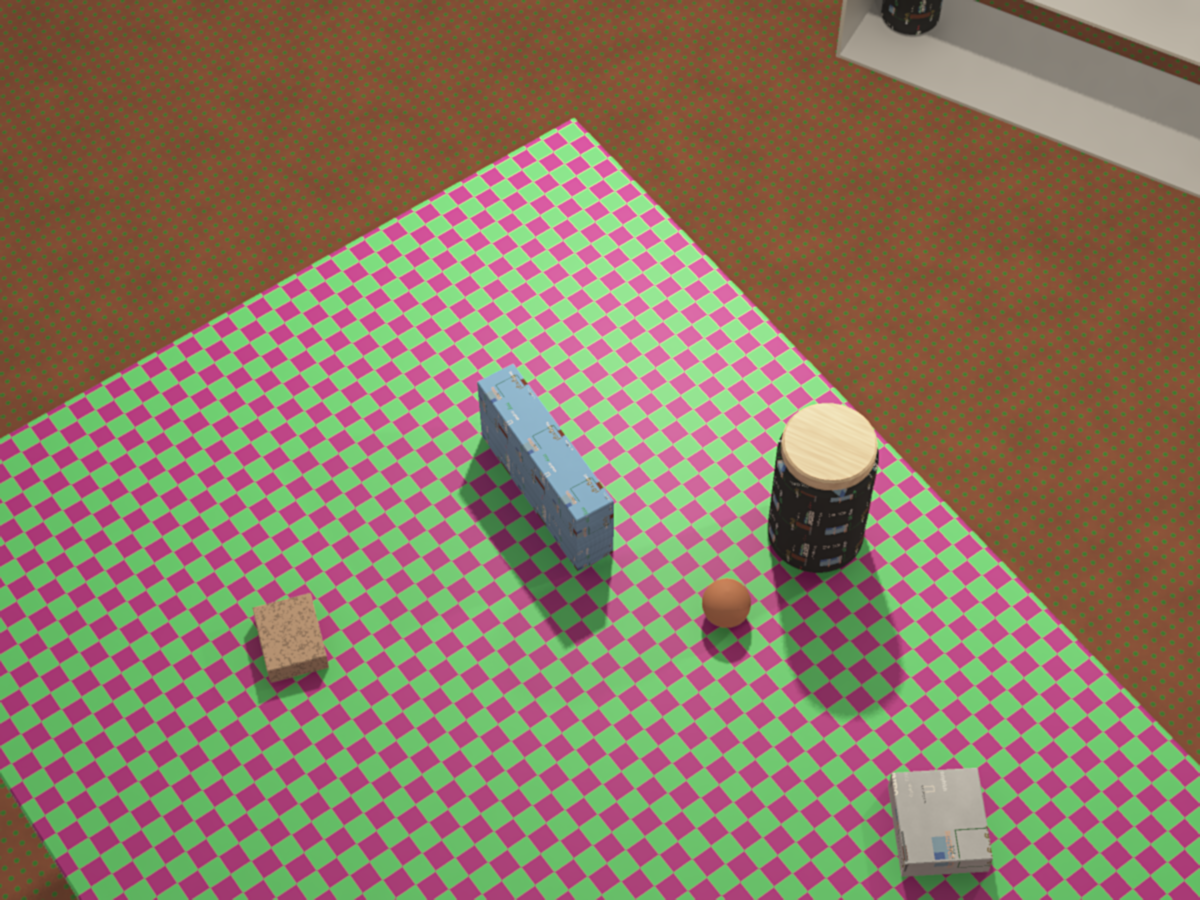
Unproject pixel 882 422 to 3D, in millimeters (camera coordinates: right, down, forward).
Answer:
(369, -36, 2839)

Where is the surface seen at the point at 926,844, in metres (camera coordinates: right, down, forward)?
(0.263, 0.318, 1.751)

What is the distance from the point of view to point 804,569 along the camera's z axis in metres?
1.91

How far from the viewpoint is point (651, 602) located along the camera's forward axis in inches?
74.92

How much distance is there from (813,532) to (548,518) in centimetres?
23.8

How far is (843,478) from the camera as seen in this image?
1.79 metres

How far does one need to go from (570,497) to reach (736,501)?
0.18 metres

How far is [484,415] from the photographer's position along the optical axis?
1.95m

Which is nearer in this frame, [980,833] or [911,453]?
[980,833]

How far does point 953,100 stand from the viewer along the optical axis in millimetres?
3135

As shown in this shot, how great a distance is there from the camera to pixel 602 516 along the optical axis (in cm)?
186.5

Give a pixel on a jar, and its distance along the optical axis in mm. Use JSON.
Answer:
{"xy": [822, 488], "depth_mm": 1800}

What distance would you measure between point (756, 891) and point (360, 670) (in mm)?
388

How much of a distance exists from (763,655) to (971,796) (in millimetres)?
218

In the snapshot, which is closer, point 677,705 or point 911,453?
point 677,705

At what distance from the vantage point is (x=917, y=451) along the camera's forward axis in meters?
2.81

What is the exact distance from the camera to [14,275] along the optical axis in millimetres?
2973

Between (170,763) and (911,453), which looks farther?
(911,453)
